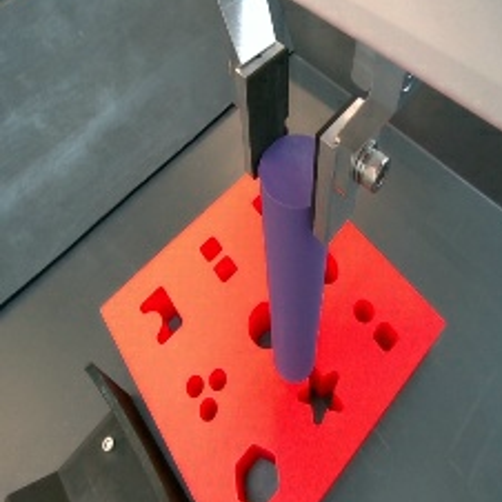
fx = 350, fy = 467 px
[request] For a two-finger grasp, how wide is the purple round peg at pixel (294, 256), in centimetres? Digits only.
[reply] 2.8
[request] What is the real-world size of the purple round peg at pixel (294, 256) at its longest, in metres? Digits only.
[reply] 0.137
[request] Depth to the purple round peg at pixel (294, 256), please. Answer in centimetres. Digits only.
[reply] 15.8
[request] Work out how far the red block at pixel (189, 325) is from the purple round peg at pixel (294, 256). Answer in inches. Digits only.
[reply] 7.5
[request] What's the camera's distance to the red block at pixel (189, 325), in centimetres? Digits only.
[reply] 32.1
